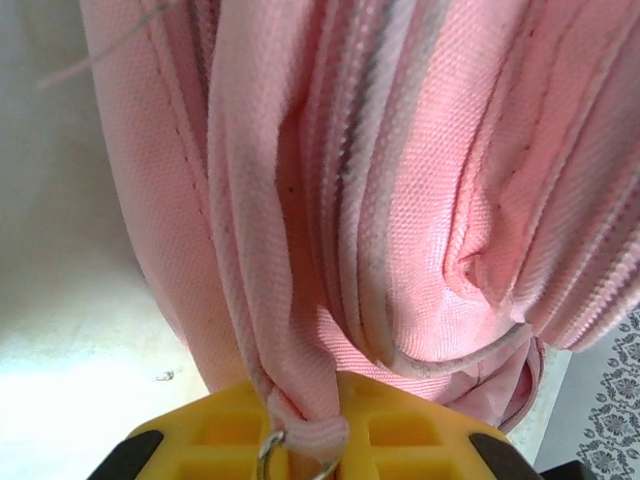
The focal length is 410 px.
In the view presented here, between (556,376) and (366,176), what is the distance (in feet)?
2.090

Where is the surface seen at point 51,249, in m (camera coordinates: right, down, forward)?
(-0.066, 0.002, 0.097)

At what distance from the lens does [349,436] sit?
0.208 ft

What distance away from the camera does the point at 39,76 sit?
88 millimetres

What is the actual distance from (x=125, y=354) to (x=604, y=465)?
0.776 meters

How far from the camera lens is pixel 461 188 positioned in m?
0.085

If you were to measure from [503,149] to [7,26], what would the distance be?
10.5 centimetres

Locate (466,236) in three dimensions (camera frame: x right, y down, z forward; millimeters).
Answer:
(32, -1, 90)

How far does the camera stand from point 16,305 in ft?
0.310

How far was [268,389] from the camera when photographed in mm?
70

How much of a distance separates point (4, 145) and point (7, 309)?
0.038 metres

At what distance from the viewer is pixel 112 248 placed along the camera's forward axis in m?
0.108

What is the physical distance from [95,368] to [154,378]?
19mm

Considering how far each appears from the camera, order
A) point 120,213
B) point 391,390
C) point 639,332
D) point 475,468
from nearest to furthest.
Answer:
point 475,468 → point 391,390 → point 120,213 → point 639,332

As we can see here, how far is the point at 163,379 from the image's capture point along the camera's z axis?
0.418 ft

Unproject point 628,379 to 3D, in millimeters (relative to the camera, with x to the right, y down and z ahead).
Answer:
(486, 220, 642)

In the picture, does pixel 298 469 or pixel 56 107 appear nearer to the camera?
pixel 298 469

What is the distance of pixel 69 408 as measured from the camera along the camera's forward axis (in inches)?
4.27

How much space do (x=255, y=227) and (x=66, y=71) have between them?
0.066m

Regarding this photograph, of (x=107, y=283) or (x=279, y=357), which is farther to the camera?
(x=107, y=283)

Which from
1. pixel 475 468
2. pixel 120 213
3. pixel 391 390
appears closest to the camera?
pixel 475 468

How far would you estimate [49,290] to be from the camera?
0.324ft

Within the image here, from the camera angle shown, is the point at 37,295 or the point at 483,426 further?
the point at 37,295
